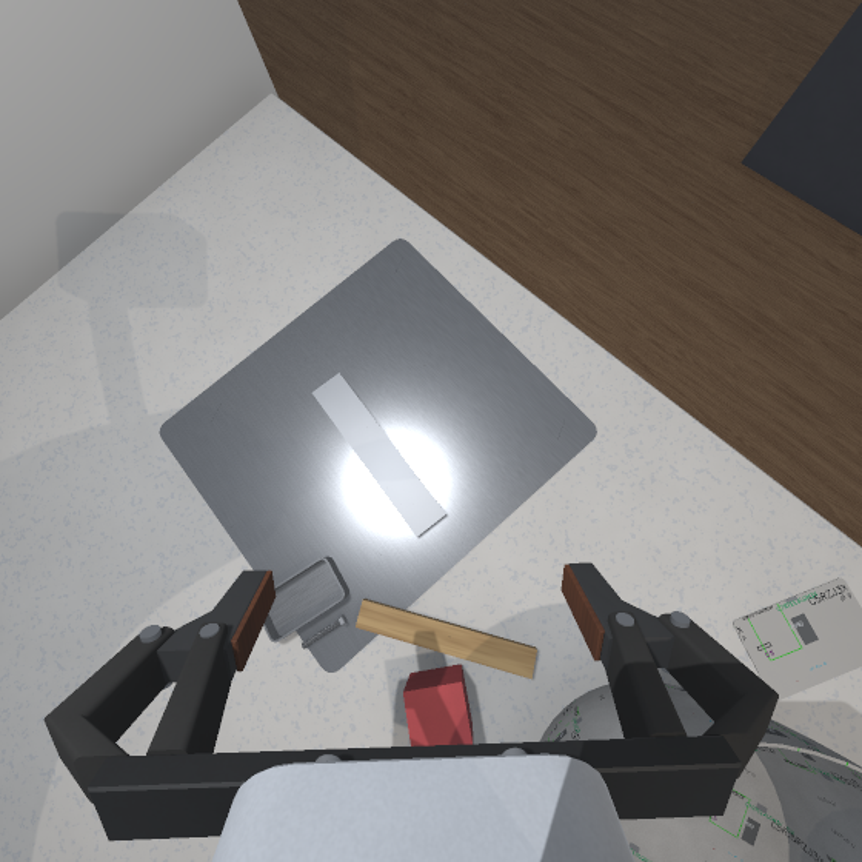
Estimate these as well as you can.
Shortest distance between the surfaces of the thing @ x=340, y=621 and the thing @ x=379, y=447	79 millimeters
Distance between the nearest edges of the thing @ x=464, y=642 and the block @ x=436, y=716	5 millimeters
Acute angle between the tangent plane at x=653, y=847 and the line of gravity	90 degrees
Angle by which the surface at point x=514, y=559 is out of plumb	90 degrees
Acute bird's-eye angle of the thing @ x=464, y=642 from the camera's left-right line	14 degrees
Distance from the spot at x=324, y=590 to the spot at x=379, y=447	118 millimeters
